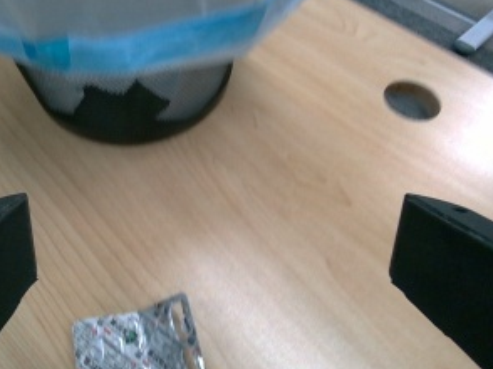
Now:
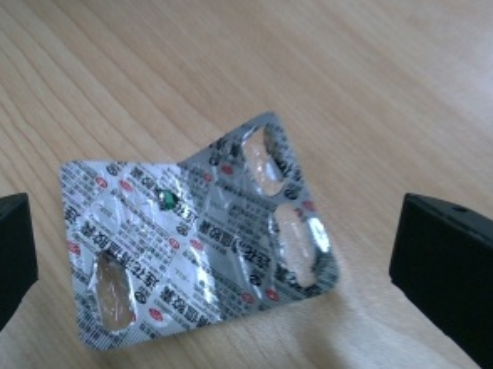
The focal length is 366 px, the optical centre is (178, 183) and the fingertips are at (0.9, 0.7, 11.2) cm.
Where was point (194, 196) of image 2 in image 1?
[145, 333]
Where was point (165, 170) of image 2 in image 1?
[130, 317]
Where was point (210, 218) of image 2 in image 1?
[154, 348]
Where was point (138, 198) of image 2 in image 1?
[113, 338]
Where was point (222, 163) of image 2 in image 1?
[160, 317]
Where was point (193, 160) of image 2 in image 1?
[146, 310]
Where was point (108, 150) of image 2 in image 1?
[98, 300]
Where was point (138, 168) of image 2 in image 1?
[114, 319]
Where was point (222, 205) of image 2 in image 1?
[159, 341]
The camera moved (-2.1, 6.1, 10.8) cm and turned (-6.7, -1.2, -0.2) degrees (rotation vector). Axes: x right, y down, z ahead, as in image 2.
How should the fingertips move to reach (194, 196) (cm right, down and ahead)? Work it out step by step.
Match in image 1: (145, 333)
Lens distortion: small
With the camera's turn undone = (145, 333) rotated by (6.7, 1.2, 0.2) degrees = (153, 285)
Parallax in y = 285 - 196 = 89 px
Pixels from centre = 285 - 183 = 102 px
Depth = (focal length * move down - pixels from centre * move ahead) / parallax = (366 * 6.1 - 102 * 10.8) / 89 = (2232.6 - 1101.6) / 89 = 1131 / 89 = 12.7 cm
Right of the camera = (x - centre x) * depth / focal length = (194 - 178) * 12.7 / 366 = 0.6 cm
Down from the camera = (y - centre y) * depth / focal length = (196 - 183) * 12.7 / 366 = 0.5 cm
Offset = (right, down, depth) - fingertips = (0.6, 0.5, 12.7) - (0.9, 0.7, 11.2) = (-0.3, -0.2, 1.5) cm
Is that point where the fingertips would close? maybe
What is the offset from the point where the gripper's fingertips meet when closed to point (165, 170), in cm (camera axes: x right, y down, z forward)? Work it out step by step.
Match in image 1: (130, 317)
Lens distortion: small
With the camera's turn undone = (130, 317) rotated by (6.7, 1.2, 0.2) degrees = (139, 270)
Parallax in y = 270 - 170 = 100 px
Pixels from centre = 270 - 183 = 87 px
Depth = (focal length * move down - pixels from centre * move ahead) / parallax = (366 * 6.1 - 87 * 10.8) / 100 = (2232.6 - 939.6) / 100 = 1293 / 100 = 12.9 cm
Right of the camera = (x - centre x) * depth / focal length = (165 - 178) * 12.9 / 366 = -0.5 cm
Down from the camera = (y - centre y) * depth / focal length = (170 - 183) * 12.9 / 366 = -0.5 cm
Offset = (right, down, depth) - fingertips = (-0.5, -0.5, 12.9) - (0.9, 0.7, 11.2) = (-1.4, -1.2, 1.7) cm
Is that point where the fingertips would close? no
